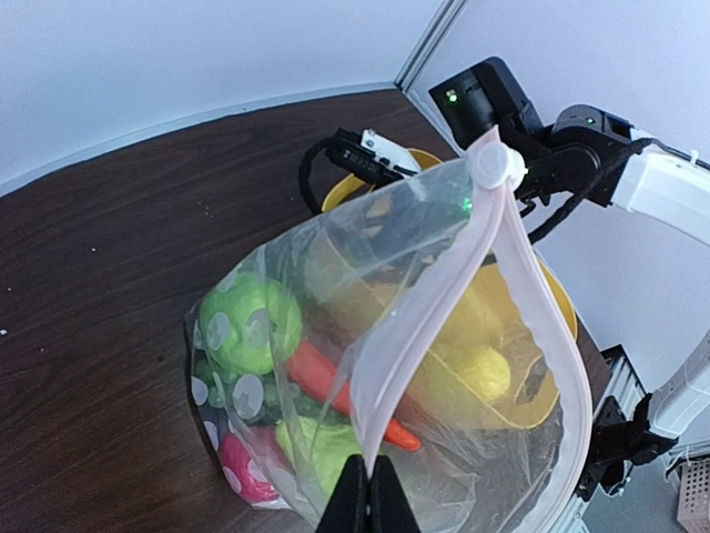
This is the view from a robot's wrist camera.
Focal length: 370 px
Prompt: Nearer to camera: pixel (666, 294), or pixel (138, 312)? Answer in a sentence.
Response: I'd say pixel (138, 312).

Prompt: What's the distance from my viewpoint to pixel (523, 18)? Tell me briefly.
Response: Maybe 19.4 inches.

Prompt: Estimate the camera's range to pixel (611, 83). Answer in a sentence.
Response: Its depth is about 17.5 inches.

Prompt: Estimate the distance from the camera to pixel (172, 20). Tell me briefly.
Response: Depth: 12.6 inches.

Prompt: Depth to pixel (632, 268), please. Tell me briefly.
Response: Roughly 21.4 inches from the viewpoint.

